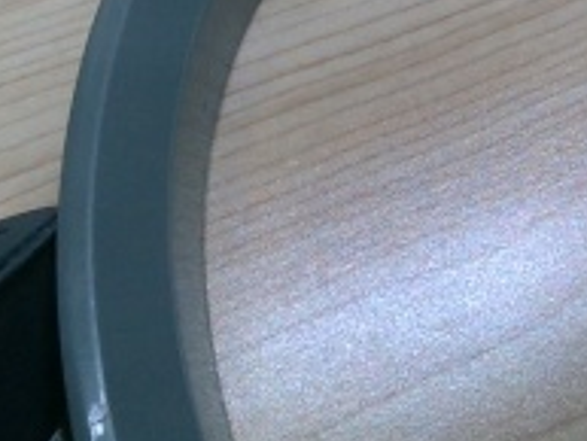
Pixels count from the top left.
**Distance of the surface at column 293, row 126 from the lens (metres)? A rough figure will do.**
0.11 metres, roughly.

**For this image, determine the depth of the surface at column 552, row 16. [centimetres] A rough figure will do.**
Depth: 12 centimetres.

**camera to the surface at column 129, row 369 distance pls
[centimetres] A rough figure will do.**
Somewhere near 7 centimetres.

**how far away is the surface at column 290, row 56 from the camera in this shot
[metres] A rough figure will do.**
Maybe 0.12 metres.

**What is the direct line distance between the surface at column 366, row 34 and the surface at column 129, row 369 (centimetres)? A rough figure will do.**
Somewhere around 7 centimetres.

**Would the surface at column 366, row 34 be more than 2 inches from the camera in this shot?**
yes

